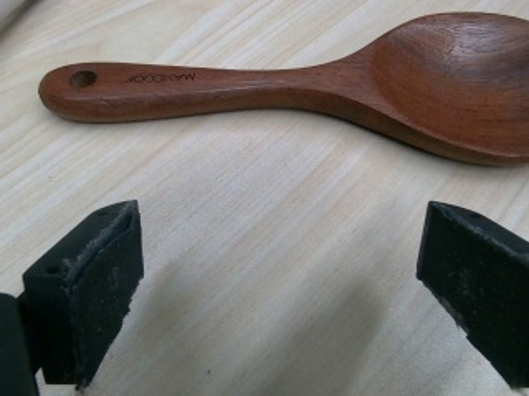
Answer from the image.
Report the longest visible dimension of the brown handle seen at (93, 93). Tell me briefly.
Around 4.0 inches, longest side.
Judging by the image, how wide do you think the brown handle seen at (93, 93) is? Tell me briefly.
About 0.7 inches, judging by the image.
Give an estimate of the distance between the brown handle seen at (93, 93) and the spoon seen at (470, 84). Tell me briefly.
6.1 inches
